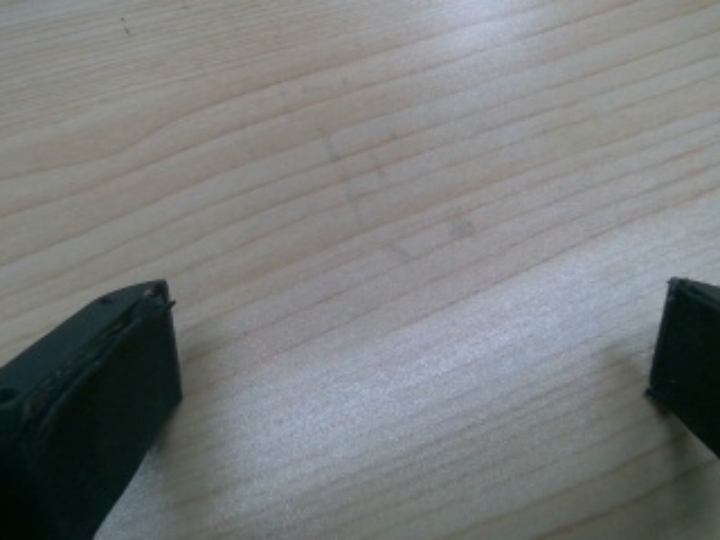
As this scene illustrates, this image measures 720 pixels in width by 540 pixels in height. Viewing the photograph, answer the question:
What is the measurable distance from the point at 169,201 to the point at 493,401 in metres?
0.09

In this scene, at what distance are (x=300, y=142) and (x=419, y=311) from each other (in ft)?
0.18

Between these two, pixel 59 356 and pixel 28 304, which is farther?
pixel 28 304

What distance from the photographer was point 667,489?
89 mm

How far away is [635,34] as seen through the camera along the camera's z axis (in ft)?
0.46

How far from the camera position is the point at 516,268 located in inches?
4.29

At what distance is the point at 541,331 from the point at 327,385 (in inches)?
1.82

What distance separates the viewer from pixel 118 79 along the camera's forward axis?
13.7cm

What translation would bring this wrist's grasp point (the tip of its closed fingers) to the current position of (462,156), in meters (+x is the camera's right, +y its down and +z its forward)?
(0.016, -0.036, 0.010)

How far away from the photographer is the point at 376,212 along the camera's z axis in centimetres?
11.6

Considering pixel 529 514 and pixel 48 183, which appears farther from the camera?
pixel 48 183

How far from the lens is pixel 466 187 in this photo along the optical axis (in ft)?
0.39

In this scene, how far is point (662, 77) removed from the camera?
0.437ft

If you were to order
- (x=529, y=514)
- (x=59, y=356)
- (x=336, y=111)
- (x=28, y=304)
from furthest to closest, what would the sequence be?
(x=336, y=111)
(x=28, y=304)
(x=529, y=514)
(x=59, y=356)

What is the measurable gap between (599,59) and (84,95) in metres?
0.14

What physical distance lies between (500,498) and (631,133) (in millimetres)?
96

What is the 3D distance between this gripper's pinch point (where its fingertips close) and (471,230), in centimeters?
2.3

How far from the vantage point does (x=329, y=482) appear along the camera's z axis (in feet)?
0.30

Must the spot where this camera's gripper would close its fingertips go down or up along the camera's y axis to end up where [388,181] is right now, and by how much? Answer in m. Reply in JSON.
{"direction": "up", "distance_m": 0.029}

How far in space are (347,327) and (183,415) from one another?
0.04 meters

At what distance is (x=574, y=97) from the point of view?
0.13 meters

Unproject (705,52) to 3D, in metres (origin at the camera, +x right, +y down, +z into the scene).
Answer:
(0.098, -0.062, 0.137)

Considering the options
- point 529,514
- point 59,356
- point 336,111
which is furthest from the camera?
point 336,111

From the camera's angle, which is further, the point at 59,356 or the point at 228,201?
the point at 228,201

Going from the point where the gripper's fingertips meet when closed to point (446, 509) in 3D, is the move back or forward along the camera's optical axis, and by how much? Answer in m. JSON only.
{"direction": "back", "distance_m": 0.025}

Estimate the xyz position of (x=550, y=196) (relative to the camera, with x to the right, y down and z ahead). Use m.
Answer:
(0.046, -0.018, 0.117)

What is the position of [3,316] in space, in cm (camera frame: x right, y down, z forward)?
(-7.9, 1.0, 10.7)
